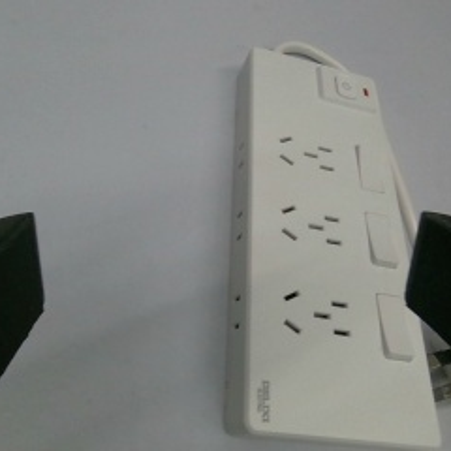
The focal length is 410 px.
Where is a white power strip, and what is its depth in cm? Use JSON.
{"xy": [327, 380], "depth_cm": 16.7}
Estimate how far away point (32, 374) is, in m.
0.164
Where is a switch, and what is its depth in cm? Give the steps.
Pixel: (397, 346)
Edge pixels: (389, 296), (399, 359)
Size in pixels = √((399 − 389)² + (359 − 296)²) = 64 px
Physical size ≈ 2.9 cm
Depth = focal length × physical size / size in pixels = 410 × 2.9 / 64 = 18.6 cm
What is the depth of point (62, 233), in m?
0.193
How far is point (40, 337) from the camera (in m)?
0.170
